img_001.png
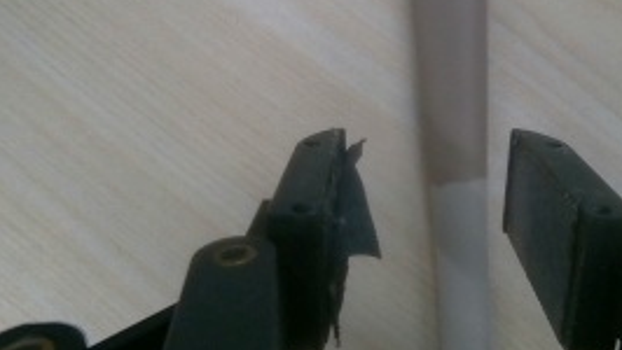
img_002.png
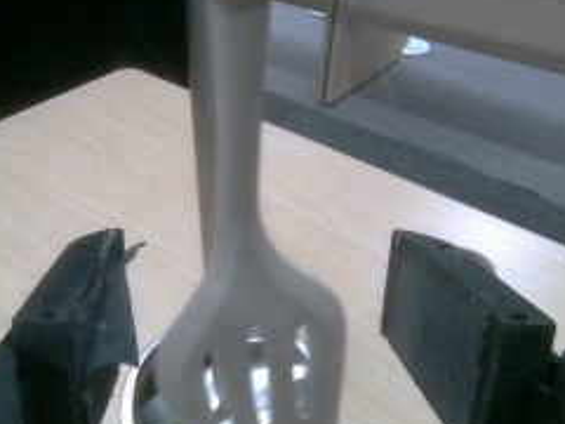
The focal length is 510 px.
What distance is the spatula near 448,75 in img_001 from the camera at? about 0.148 metres
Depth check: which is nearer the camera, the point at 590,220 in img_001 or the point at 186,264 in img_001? the point at 590,220 in img_001
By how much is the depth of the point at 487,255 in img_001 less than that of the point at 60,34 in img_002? 0.649 metres
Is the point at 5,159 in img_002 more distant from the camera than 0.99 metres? no
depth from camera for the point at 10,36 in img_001 about 0.175 metres
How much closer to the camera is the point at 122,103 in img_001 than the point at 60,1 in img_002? 0.608 metres
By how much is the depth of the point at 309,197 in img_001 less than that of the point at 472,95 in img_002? 2.234 metres
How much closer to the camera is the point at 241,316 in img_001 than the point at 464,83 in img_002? 2.340 metres
